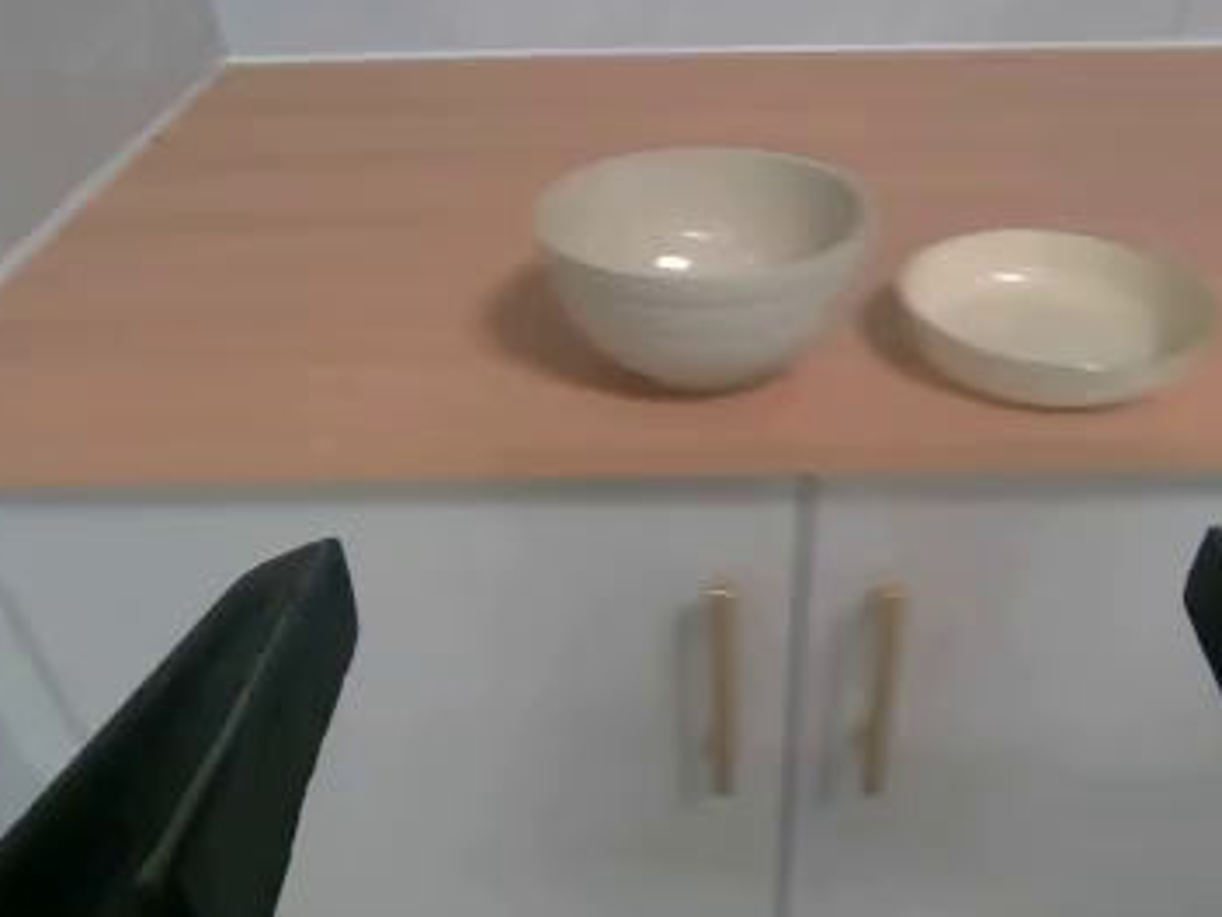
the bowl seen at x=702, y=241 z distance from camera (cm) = 53
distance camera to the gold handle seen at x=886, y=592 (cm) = 53
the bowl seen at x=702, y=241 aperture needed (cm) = 12
